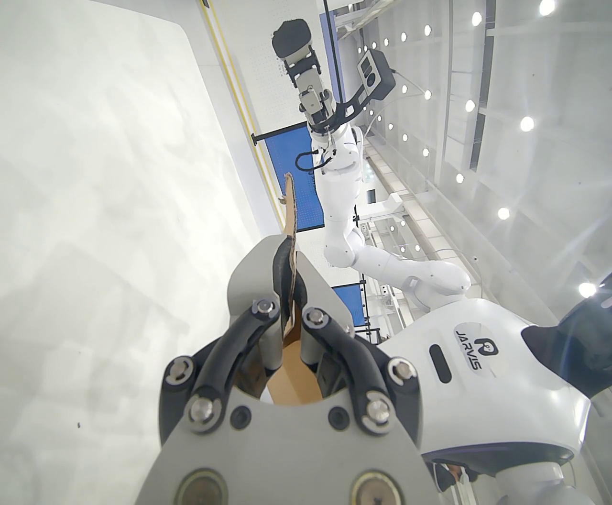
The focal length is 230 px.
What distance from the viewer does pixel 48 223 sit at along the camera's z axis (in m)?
0.191

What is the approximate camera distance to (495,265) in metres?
4.217

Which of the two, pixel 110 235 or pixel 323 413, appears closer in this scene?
pixel 323 413

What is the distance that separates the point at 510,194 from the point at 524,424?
4.994 meters

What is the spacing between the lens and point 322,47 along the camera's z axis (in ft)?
7.373

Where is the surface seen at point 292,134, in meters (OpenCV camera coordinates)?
(0.006, -1.517, 2.811)

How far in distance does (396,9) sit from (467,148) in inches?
143.91

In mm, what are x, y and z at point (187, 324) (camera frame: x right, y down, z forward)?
(-166, 109, 361)

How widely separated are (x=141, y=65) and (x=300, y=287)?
1.492 feet

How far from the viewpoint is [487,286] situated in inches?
173.41

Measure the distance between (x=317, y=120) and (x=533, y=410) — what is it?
1.813ft

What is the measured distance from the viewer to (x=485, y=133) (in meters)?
3.896

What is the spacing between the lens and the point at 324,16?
2143mm

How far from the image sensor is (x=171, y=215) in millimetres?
363

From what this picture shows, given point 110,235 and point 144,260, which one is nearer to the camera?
point 110,235

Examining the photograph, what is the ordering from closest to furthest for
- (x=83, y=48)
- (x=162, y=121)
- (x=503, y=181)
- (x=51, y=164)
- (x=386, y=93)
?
(x=51, y=164)
(x=83, y=48)
(x=386, y=93)
(x=162, y=121)
(x=503, y=181)

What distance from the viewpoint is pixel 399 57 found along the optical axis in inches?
205.75

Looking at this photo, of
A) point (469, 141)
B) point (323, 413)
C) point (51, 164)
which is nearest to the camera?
point (323, 413)

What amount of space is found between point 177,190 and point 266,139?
9.285 feet

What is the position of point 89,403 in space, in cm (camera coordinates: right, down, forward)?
(-18.8, 13.6, 19.6)

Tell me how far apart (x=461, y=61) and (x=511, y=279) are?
4034mm

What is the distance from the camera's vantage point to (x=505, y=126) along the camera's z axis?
3482 mm

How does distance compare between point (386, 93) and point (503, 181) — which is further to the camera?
point (503, 181)
